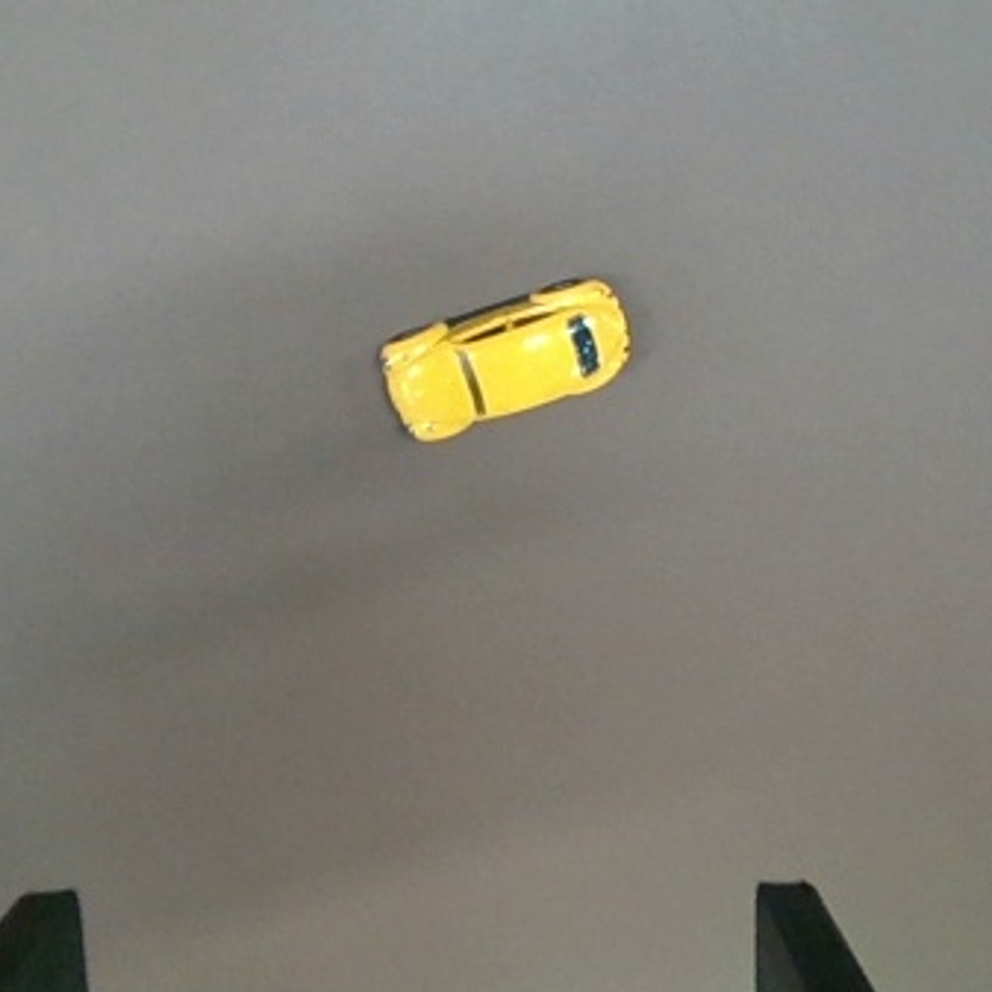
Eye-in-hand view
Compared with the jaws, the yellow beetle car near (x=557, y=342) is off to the right.
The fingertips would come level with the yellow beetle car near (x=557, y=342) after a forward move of 32.7 cm.
